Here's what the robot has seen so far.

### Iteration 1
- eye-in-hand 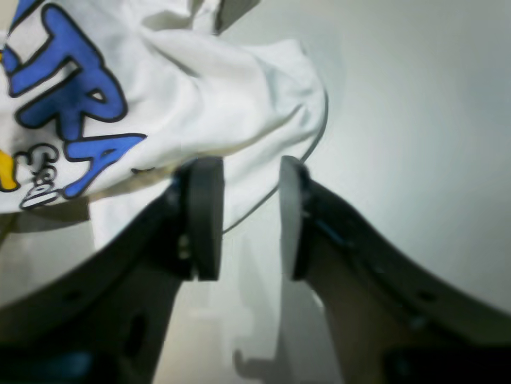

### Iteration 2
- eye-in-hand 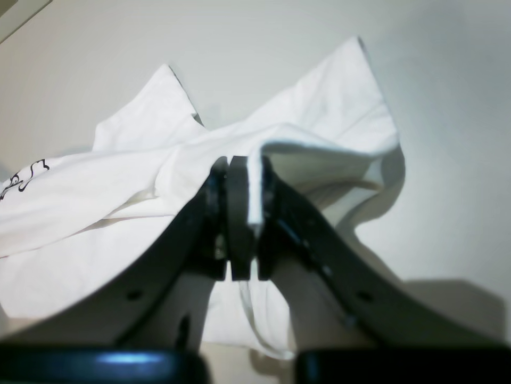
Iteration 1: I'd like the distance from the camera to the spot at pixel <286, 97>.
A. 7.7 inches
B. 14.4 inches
A
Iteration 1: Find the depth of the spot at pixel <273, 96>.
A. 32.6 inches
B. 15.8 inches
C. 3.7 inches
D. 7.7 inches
D
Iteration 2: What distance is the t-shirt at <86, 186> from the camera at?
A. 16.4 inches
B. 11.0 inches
B
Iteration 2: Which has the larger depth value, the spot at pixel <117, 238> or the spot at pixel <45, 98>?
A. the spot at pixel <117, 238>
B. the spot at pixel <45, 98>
B
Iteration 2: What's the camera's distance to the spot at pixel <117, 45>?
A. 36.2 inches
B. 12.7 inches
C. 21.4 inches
B
